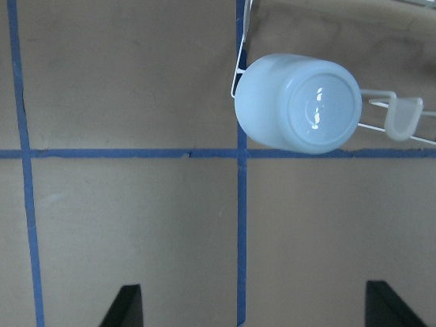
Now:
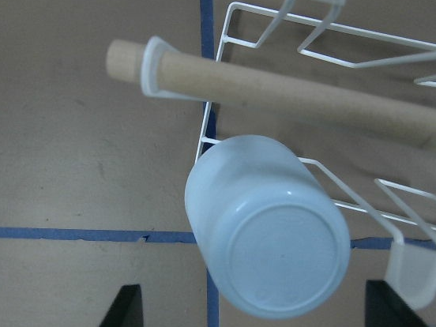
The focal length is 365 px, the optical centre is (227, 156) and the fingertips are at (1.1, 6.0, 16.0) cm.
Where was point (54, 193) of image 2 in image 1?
[113, 118]
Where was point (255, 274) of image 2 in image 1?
[305, 121]
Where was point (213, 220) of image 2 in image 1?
[276, 90]
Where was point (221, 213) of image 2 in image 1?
[281, 85]
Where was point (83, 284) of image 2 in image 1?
[136, 194]
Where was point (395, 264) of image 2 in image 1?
[391, 111]
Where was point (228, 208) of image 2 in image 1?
[285, 81]
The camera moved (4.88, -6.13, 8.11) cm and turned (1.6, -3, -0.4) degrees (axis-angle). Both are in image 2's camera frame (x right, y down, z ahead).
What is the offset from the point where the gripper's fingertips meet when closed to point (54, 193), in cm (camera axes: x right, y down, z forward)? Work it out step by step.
Match in image 1: (113, 118)
Lens distortion: small
Corrected for the turn = (113, 118) rotated by (-1.6, 3, 0.4) degrees = (134, 128)
Shift in x = 134 − 54 = 80 px
Pixels from centre = 134 − 227 = -93 px
Depth = (focal length × move right − pixels from centre × move ahead) / shift = (365 × 4.88 − (-93) × 8.11) / 80 = (1781.2 − (-754.23)) / 80 = 2535.43 / 80 = 31.7 cm
Right of the camera = (x − centre x) × depth / focal length = (54 − 227) × 31.7 / 365 = -15.0 cm
Down from the camera = (y − centre y) × depth / focal length = (193 − 156) × 31.7 / 365 = 3.2 cm
Offset = (right, down, depth) − fingertips = (-15.0, 3.2, 31.7) − (1.1, 6.0, 16.0) = (-16.1, -2.8, 15.7) cm
If I closed now, would that point be between the fingertips? no
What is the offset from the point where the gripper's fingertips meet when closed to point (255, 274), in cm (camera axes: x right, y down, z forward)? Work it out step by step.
Match in image 1: (305, 121)
Lens distortion: small
Corrected for the turn = (305, 121) rotated by (-1.6, 3, 0.4) degrees = (325, 132)
Shift in y = 132 − 274 = -142 px
Pixels from centre = 132 − 156 = -24 px
Depth = (focal length × move down − pixels from centre × move ahead) / shift = (365 × (-6.13) − (-24) × 8.11) / (-142) = (-2237.45 − (-194.64)) / (-142) = -2042.81 / (-142) = 14.4 cm
Right of the camera = (x − centre x) × depth / focal length = (255 − 227) × 14.4 / 365 = 1.1 cm
Down from the camera = (y − centre y) × depth / focal length = (274 − 156) × 14.4 / 365 = 4.7 cm
Offset = (right, down, depth) − fingertips = (1.1, 4.7, 14.4) − (1.1, 6.0, 16.0) = (0.0, -1.3, -1.6) cm
If I closed now, would that point be between the fingertips? maybe
